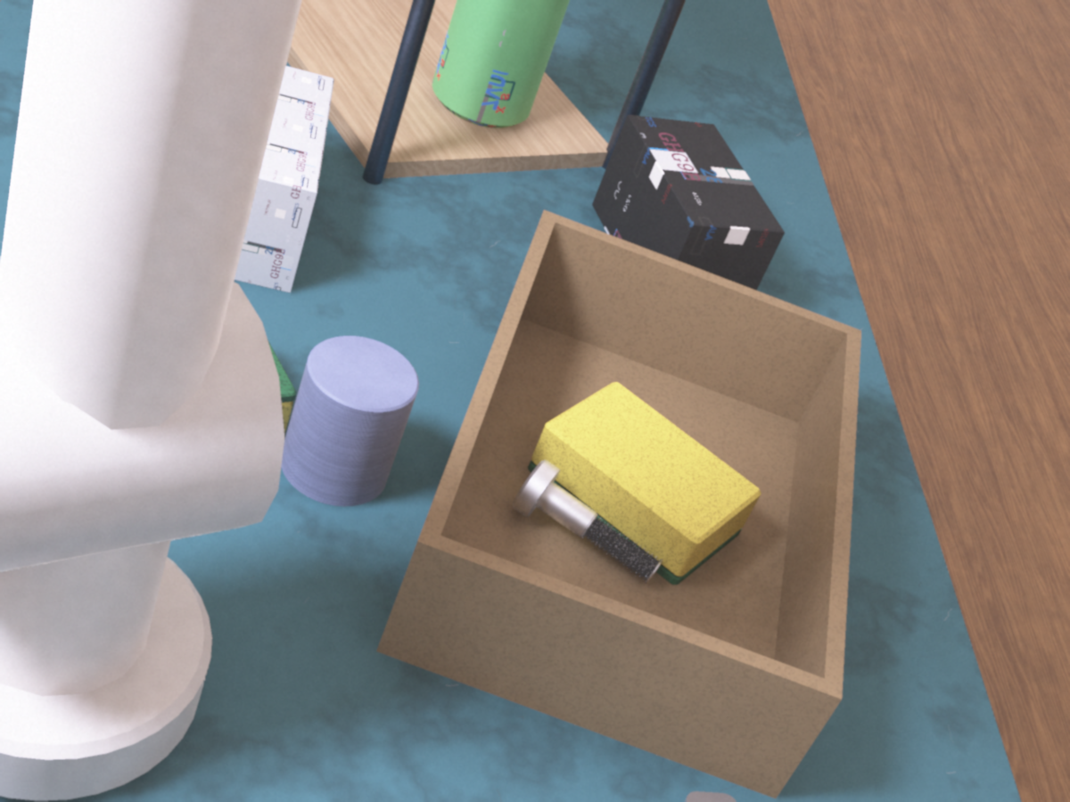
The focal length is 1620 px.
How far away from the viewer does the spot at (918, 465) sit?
around 229 centimetres
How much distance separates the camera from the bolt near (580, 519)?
around 84 centimetres
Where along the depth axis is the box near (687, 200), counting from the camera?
around 101 centimetres
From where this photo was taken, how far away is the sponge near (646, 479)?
around 85 centimetres
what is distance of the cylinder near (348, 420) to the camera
around 78 centimetres
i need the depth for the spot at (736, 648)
around 72 centimetres
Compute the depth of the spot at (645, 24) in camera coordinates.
around 136 centimetres
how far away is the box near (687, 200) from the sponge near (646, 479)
around 23 centimetres
